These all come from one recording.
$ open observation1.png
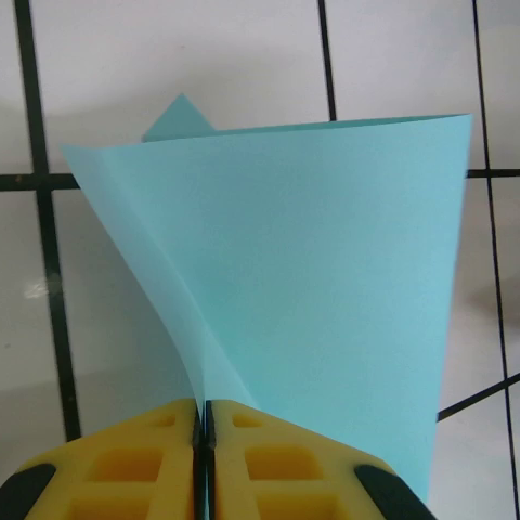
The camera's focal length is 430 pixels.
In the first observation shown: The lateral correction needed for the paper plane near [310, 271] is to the right.
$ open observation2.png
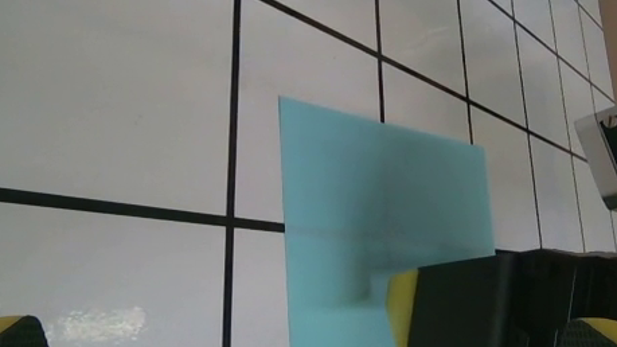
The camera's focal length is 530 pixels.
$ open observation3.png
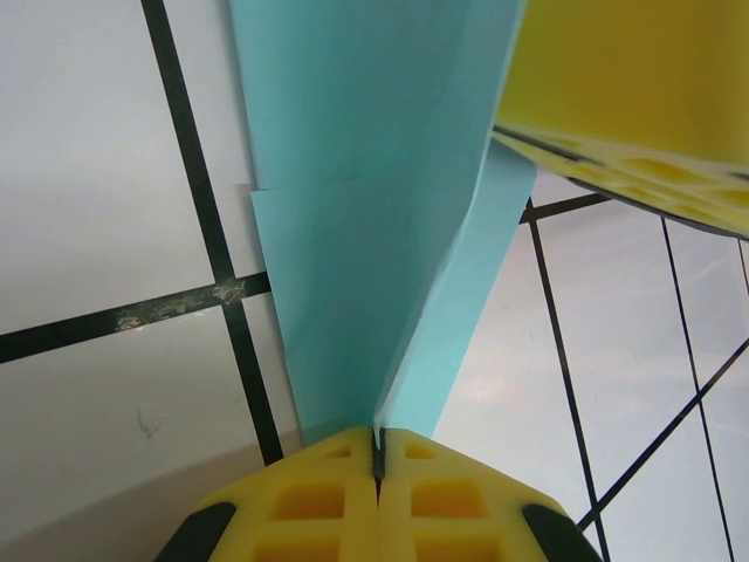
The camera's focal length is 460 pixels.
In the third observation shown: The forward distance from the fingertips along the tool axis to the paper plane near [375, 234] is 0.025 m.
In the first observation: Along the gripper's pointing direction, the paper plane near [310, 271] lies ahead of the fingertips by 0.059 m.
